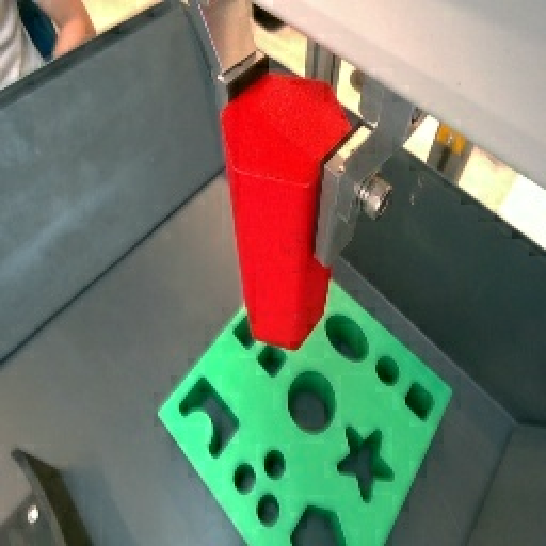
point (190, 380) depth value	14.6 inches
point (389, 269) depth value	17.6 inches
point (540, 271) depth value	12.4 inches
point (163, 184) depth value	20.8 inches
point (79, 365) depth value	17.0 inches
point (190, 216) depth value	21.5 inches
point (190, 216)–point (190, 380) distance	9.4 inches
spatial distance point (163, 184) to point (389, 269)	14.0 inches
